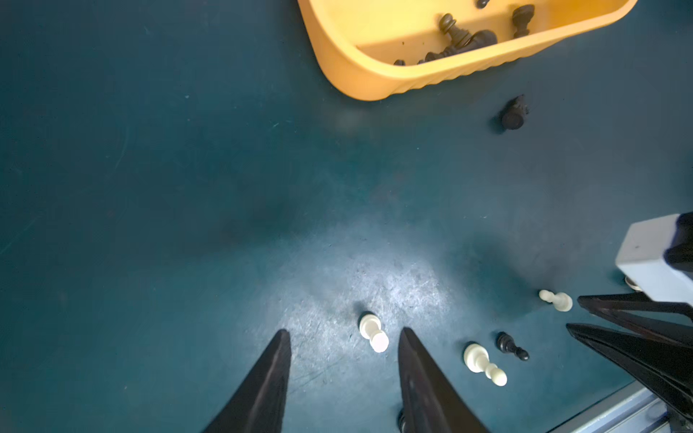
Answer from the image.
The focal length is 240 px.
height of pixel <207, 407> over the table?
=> 0.0 in
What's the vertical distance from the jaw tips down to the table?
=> 3.6 in
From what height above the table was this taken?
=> 7.3 in
